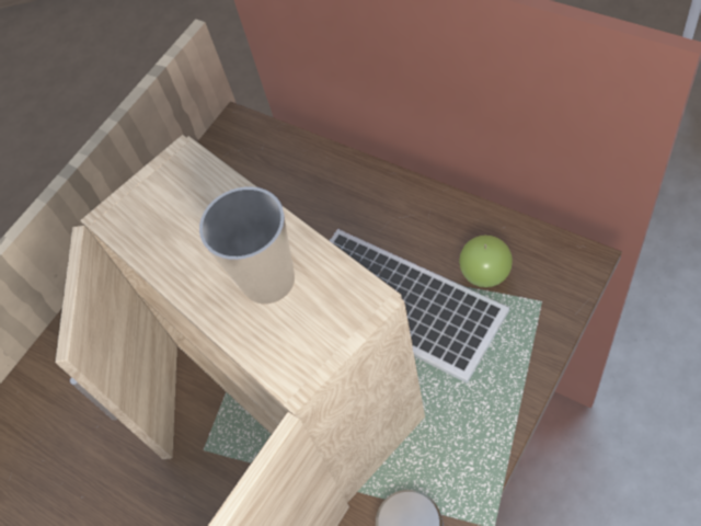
**Question:** Please verify whether the lens is less than 200 cm from the cup at (246,233). (Y/N)
**Answer:** Y

**Question:** Please verify whether the lens is less than 60 cm from point (263,278). (Y/N)
**Answer:** N

**Question:** Please verify whether the lens is less than 190 cm from point (188,225). (Y/N)
**Answer:** Y

**Question:** Please verify whether the lens is less than 48 cm from point (427,302). (Y/N)
**Answer:** N

**Question:** Please verify whether the lens is less than 400 cm from point (689,486). (Y/N)
**Answer:** Y

**Question:** Please verify whether the lens is less than 60 cm from point (213,72). (Y/N)
**Answer:** N

**Question:** Let me know the depth of point (248,406).
**Answer:** 115.4 cm

**Question:** Compute the depth of point (457,313) in camera coordinates.
**Answer:** 118.3 cm

